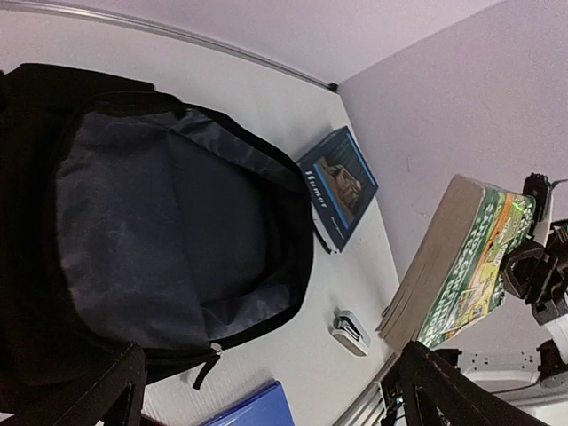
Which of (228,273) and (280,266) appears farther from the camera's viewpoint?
(280,266)

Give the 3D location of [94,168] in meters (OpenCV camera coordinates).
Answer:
(-0.142, -0.031, 0.206)

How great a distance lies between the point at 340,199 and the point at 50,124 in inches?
19.37

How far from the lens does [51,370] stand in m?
0.160

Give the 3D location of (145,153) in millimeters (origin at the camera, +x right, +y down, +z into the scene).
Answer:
(-129, -54, 277)

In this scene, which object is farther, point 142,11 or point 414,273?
point 142,11

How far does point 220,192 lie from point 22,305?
270 mm

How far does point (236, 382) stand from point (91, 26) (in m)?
0.521

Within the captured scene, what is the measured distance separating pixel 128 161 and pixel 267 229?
225 millimetres

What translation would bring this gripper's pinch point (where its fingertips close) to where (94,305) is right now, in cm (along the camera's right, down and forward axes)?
(-12.4, 1.5, 7.9)

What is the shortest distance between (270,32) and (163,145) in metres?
0.393

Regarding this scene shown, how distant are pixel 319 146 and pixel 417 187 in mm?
340

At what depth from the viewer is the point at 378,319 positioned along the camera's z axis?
0.630m

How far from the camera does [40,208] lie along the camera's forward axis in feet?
0.620

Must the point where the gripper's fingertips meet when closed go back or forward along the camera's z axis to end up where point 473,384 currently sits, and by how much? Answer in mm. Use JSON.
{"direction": "back", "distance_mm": 33}

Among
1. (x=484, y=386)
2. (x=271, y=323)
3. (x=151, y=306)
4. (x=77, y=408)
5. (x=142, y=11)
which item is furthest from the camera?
(x=484, y=386)

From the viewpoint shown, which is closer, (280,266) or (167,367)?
(167,367)

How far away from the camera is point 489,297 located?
0.798ft

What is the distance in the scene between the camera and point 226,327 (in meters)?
0.302

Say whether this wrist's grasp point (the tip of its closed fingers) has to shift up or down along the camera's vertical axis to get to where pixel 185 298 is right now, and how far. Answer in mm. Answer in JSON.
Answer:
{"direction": "down", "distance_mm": 33}

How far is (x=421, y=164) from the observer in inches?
28.85

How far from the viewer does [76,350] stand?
0.181m

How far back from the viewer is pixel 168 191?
29.2 cm

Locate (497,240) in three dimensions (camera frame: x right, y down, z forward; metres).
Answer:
(0.178, 0.026, 0.197)

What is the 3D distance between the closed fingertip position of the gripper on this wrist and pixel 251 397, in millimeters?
318

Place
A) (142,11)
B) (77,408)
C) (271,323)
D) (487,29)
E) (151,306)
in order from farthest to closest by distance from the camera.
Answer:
(487,29)
(142,11)
(271,323)
(151,306)
(77,408)

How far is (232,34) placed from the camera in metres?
0.528
